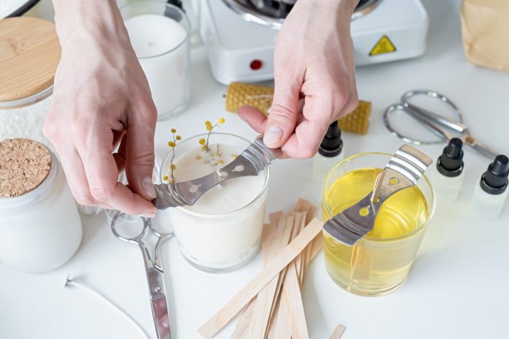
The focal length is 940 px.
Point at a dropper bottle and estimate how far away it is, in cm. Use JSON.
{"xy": [449, 172], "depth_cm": 74.2}
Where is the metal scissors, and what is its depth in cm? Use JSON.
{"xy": [436, 122], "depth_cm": 81.2}
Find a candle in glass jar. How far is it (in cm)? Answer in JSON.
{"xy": [219, 211], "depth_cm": 66.7}
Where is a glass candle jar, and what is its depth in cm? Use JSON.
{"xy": [386, 234], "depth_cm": 68.2}
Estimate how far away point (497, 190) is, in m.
0.728
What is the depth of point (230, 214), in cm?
66.0
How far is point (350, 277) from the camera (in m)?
0.699
